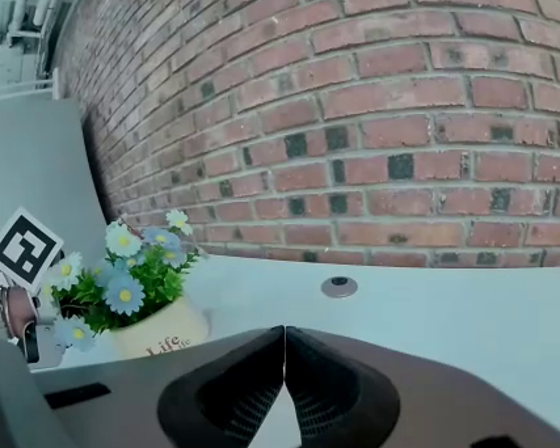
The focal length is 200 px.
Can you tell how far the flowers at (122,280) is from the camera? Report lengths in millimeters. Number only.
157

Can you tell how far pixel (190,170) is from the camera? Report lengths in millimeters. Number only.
496

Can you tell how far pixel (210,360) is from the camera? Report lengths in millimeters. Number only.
68

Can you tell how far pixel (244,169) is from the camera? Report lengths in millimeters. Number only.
422

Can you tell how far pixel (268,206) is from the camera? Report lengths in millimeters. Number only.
427

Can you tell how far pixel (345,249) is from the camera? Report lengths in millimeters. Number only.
381

